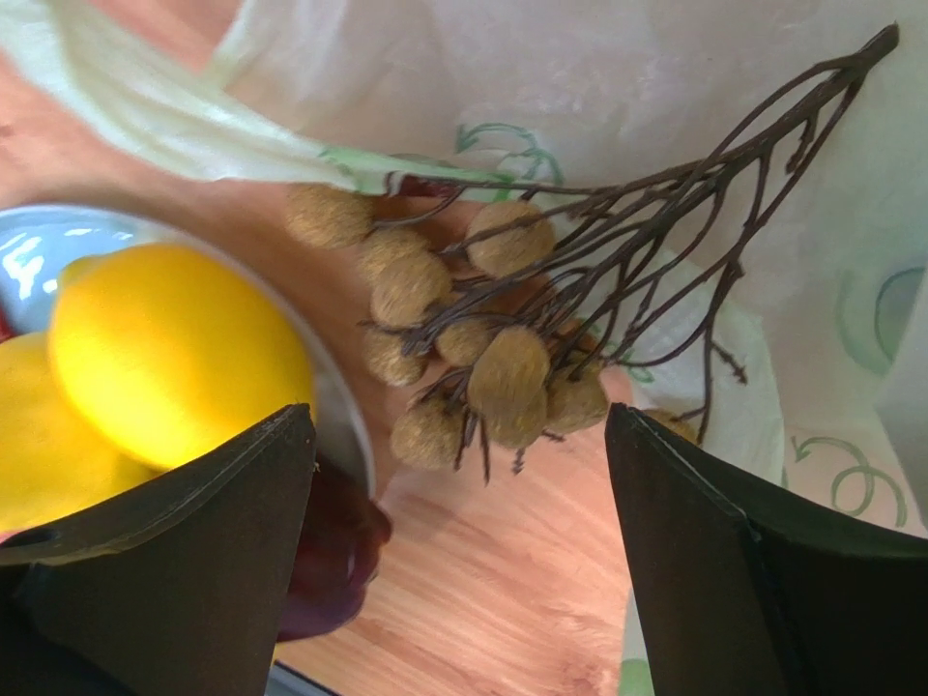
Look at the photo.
> Estimate how far the plastic bag near (720, 88) sits to the left or right of the gripper tips. Round it.
Something like 8 centimeters to the right.
> Do you need to move left to be aligned with the plate near (2, 245)? Reply YES or NO.
YES
